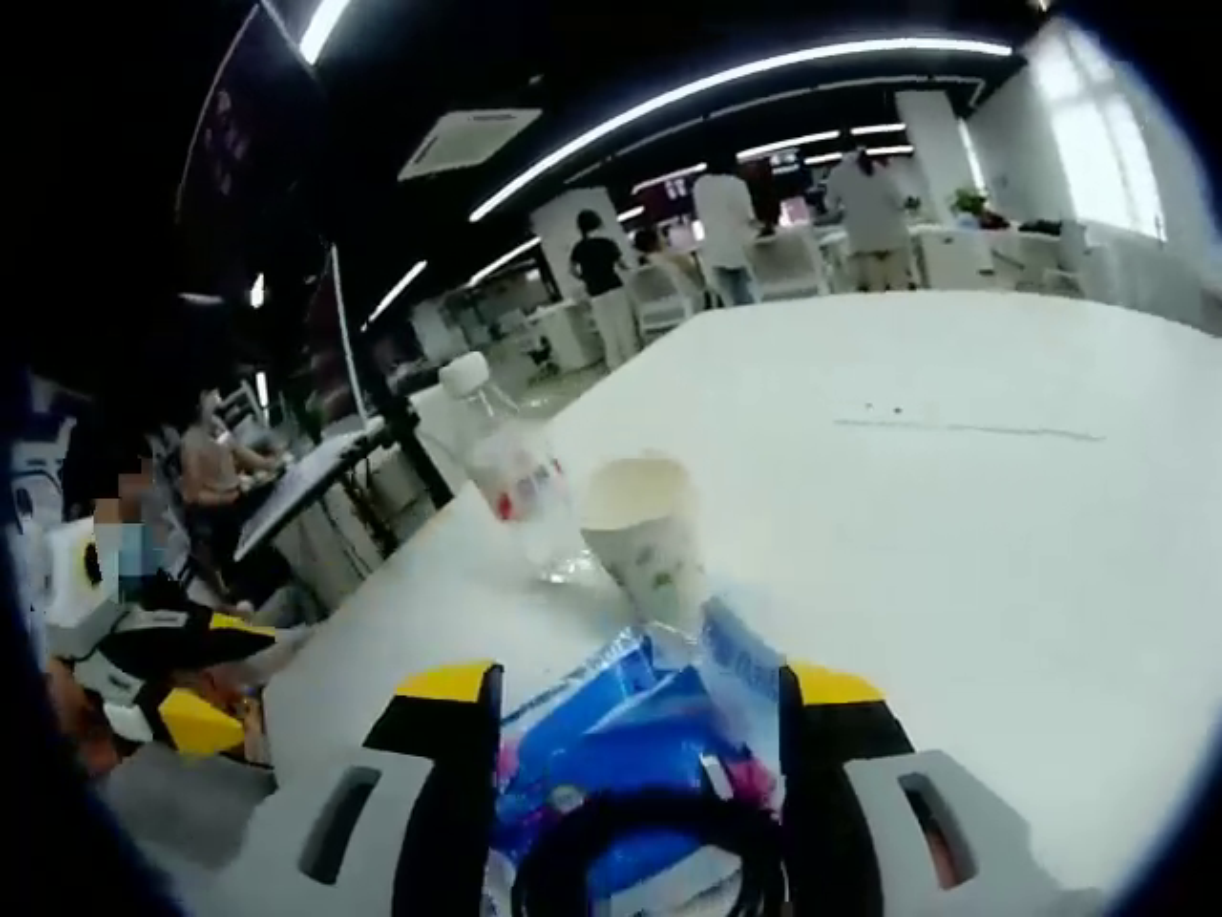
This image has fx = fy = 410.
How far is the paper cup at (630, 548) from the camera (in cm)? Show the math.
True size: about 5.5 cm
Edges: (594, 553), (696, 540)
Apparent size = sqrt((696 - 594)^2 + (553 - 540)^2) = 103 px
Depth = focal length * true size / apparent size = 410 * 5.5 / 103 = 21.9 cm
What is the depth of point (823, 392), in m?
0.411
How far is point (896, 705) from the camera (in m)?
0.135
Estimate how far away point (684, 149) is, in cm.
390.3
